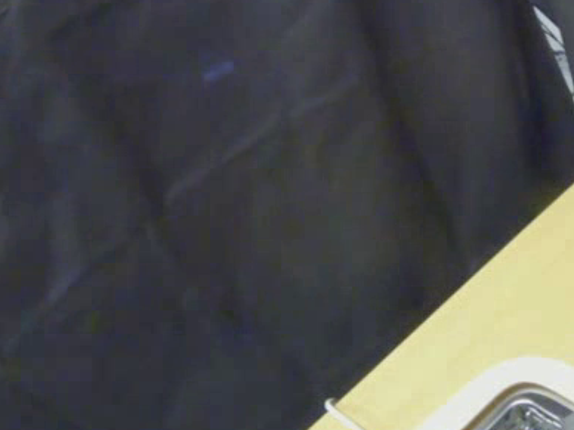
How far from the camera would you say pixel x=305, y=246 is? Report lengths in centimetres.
It's about 69.4 centimetres away.
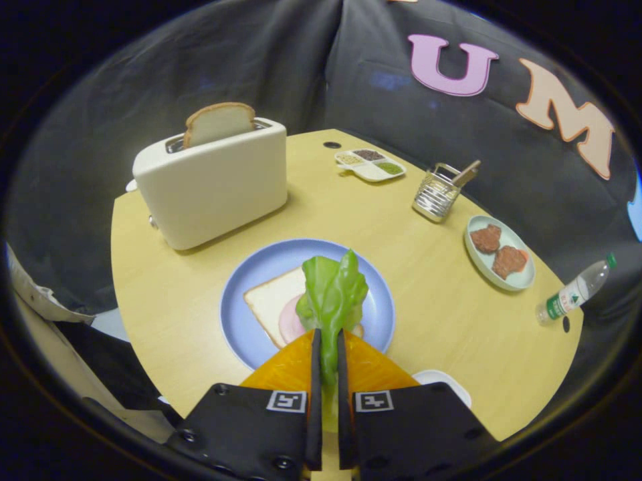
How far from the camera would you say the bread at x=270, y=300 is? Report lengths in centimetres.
It's about 24.6 centimetres away.
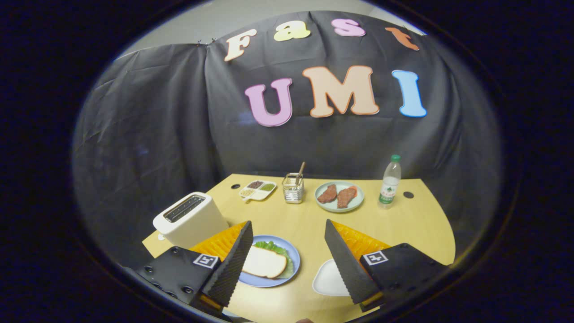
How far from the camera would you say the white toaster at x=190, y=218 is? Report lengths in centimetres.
It's about 31.3 centimetres away.
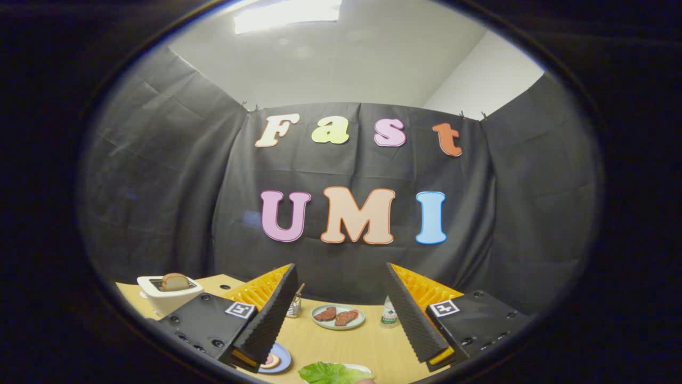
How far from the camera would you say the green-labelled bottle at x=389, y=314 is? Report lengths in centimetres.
It's about 45.7 centimetres away.
